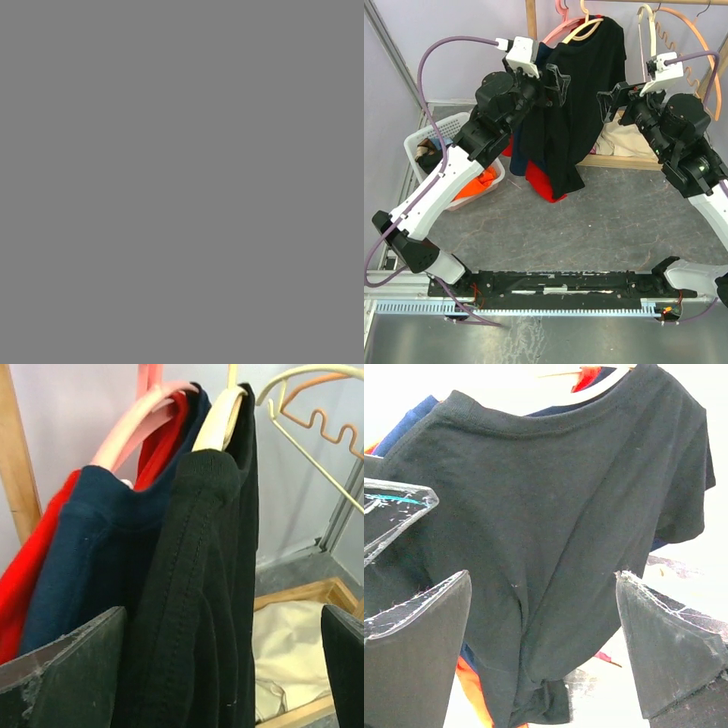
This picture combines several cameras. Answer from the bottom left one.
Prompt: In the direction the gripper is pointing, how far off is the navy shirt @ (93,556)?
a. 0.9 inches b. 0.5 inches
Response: a

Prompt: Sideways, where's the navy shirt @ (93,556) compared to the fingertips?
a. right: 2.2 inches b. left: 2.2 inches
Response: b

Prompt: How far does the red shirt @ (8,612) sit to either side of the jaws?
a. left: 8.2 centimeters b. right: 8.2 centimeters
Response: a

